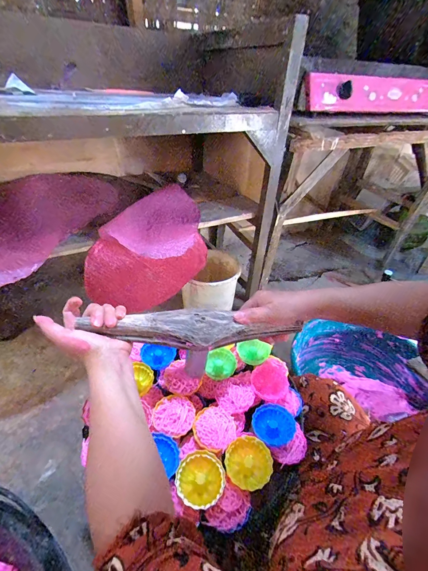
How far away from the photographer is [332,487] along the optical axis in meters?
0.28

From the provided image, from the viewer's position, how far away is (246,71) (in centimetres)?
78.7

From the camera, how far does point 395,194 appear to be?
4.946 ft

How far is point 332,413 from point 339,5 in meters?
0.84

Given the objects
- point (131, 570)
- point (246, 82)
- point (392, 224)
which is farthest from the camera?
point (392, 224)

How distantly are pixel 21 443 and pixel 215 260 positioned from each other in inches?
33.66

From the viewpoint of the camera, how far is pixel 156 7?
3.277 ft

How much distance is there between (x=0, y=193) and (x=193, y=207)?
57.7 cm

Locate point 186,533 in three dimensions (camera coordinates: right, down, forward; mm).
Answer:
(-24, 219, 243)

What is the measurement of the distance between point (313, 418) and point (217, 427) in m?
0.26

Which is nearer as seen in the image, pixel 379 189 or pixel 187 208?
pixel 187 208

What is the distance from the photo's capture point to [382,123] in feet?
3.01

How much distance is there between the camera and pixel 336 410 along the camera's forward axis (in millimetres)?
543

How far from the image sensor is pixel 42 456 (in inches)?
28.64

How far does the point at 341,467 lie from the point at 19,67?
1.40 m

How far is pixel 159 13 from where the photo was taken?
101.3 cm

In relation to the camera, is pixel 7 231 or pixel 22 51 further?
pixel 22 51

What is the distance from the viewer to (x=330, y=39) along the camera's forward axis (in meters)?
0.75

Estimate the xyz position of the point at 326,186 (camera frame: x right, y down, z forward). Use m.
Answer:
(0.691, -0.607, 1.688)

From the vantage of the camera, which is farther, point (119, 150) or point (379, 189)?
point (379, 189)

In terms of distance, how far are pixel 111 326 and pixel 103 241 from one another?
0.43 meters

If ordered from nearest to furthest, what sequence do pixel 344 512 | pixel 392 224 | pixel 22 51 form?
pixel 344 512
pixel 22 51
pixel 392 224

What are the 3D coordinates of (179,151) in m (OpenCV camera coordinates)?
(-0.128, -0.495, 1.016)
